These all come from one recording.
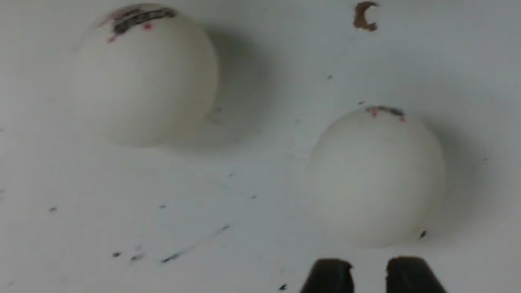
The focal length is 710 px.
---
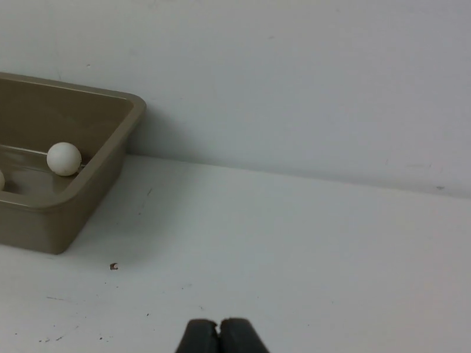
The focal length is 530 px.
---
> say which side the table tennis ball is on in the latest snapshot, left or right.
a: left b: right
a: left
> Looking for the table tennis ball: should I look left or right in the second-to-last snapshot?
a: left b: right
b: right
